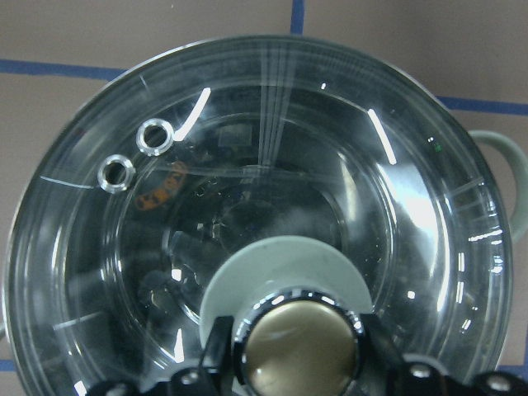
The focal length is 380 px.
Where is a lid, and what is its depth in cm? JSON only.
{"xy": [136, 193], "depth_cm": 20.5}
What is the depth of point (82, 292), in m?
0.195
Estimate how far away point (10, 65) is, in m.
0.286
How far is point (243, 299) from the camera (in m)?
0.154
